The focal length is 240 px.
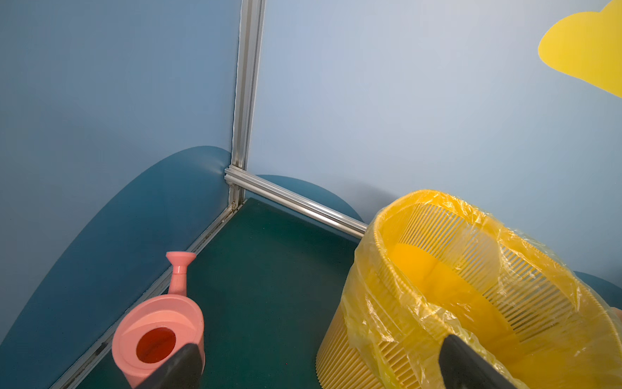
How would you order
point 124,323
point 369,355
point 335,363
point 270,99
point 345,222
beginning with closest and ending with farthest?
point 369,355 → point 124,323 → point 335,363 → point 270,99 → point 345,222

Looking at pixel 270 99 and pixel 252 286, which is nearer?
pixel 252 286

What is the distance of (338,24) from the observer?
1.473 ft

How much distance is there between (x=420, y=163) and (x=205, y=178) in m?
0.477

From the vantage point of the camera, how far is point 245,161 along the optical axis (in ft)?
2.078

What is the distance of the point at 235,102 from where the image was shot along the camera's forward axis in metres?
0.544

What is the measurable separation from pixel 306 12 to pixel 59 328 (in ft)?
1.939

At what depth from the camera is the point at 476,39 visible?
40.2 cm

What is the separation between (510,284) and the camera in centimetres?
31.7

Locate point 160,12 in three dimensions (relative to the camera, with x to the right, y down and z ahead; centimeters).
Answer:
(-18.7, -21.1, 31.6)

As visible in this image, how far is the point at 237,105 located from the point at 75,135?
320 millimetres

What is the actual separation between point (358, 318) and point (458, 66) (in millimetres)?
434

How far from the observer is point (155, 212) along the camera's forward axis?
1.374 feet

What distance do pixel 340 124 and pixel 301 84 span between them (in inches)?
4.47

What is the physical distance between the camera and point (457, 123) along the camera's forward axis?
466mm

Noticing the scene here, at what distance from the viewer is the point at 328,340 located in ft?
1.142

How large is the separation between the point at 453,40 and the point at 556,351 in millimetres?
441

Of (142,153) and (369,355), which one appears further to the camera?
(142,153)

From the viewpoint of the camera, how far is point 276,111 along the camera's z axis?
0.558 meters

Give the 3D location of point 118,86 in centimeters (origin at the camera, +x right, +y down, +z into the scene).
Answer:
(-22.7, -11.8, 29.4)

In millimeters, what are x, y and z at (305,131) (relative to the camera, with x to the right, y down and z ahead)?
(-13, -134, 560)

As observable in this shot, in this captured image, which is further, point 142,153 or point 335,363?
point 142,153

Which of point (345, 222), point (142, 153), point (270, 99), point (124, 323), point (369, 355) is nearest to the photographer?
point (369, 355)
